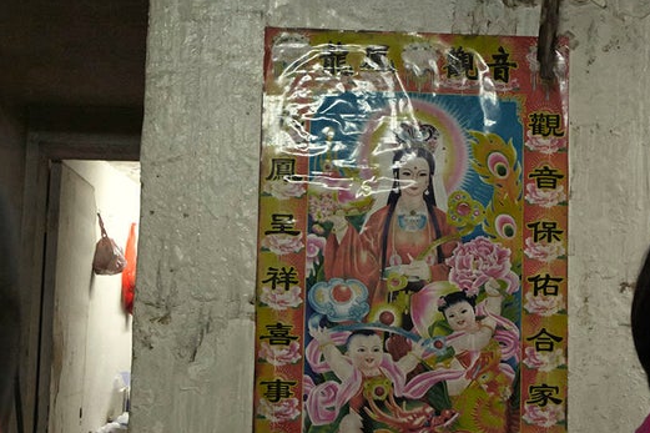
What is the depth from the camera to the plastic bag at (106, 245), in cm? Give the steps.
Opposite edges: (100, 213), (94, 274)
Real span across the line of sight ≈ 37.9 cm
Apparent span = √((100 − 94)² + (274 − 213)²) = 61 px
Focal length ≈ 910 px
Depth = focal length × real span ÷ apparent span = 910 × 37.9 ÷ 61 = 565.4 cm
